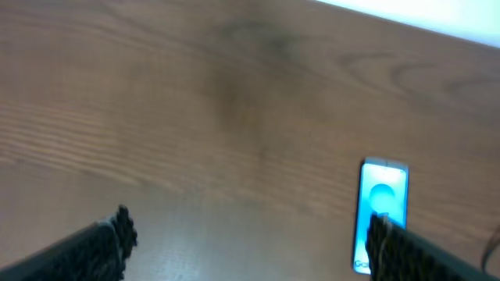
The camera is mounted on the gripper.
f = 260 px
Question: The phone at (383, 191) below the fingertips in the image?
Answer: no

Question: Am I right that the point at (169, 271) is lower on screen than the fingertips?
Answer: yes

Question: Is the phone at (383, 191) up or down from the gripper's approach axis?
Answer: down

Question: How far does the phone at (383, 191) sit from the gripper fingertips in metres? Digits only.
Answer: 0.342

